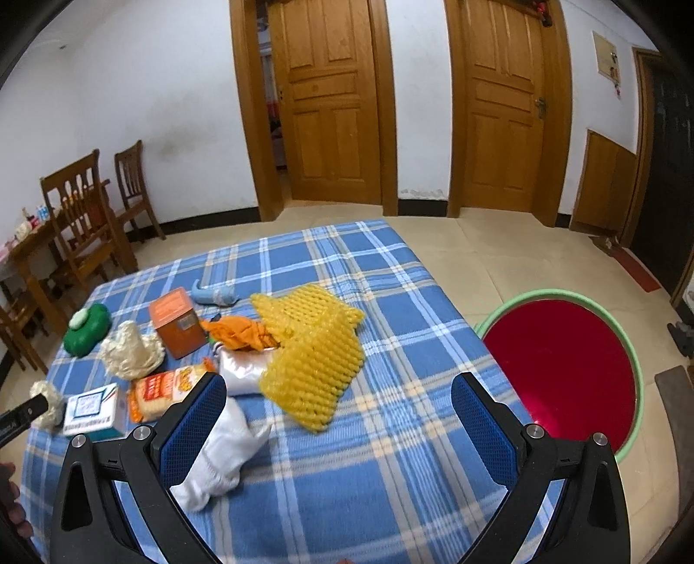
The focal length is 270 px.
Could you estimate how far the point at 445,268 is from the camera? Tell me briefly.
The distance from the camera to the point at 445,268 is 126.9 cm.
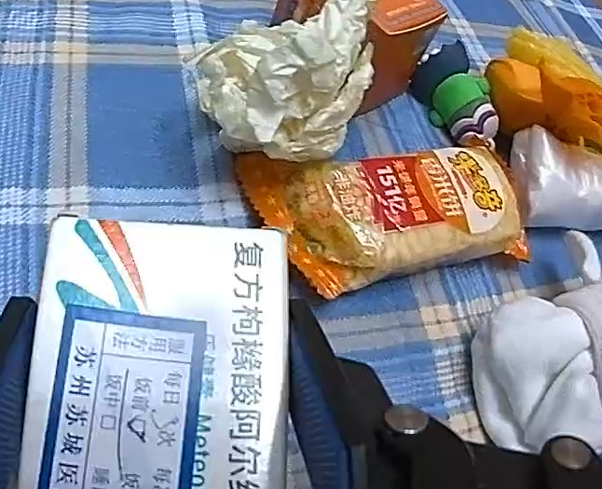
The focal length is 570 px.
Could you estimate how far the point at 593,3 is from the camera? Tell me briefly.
The distance from the camera to the point at 593,3 is 38.8 cm.
